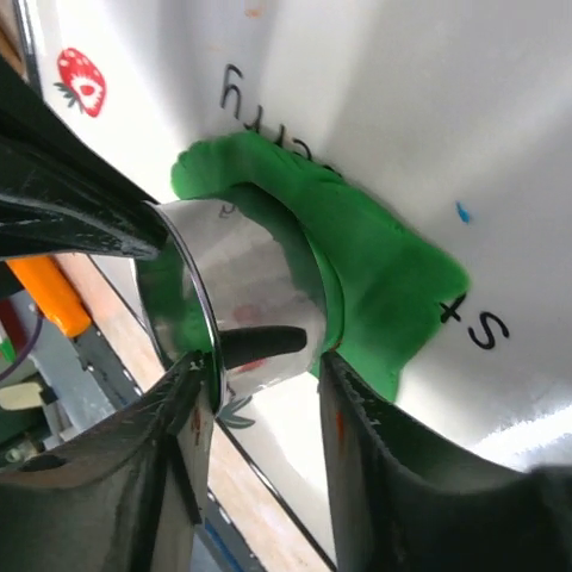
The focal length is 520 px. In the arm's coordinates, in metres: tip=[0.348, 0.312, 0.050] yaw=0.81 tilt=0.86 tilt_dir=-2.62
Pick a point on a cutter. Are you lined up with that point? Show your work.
Cutter: pixel (250, 268)
Where the gripper would land, going straight down: (265, 360)
Error right in the image ≈ -0.009 m
Error up in the image ≈ 0.026 m
Image right, in the arm's axes = (cos(yaw), sin(yaw)) = (cos(0.81), sin(0.81)) = (0.689, 0.724)
Image up, in the arm's axes = (-sin(yaw), cos(yaw)) = (-0.724, 0.689)
Move = error right · image right + error up · image up = -0.009 · (0.689, 0.724) + 0.026 · (-0.724, 0.689) = (-0.025, 0.011) m
Target = tip + move = (0.348, 0.312) + (-0.025, 0.011) = (0.323, 0.323) m
Length of the move = √((-0.025)² + 0.011²) = 0.027 m
Lined up (within 0.02 m)? 0.027 ≥ 0.02, so no
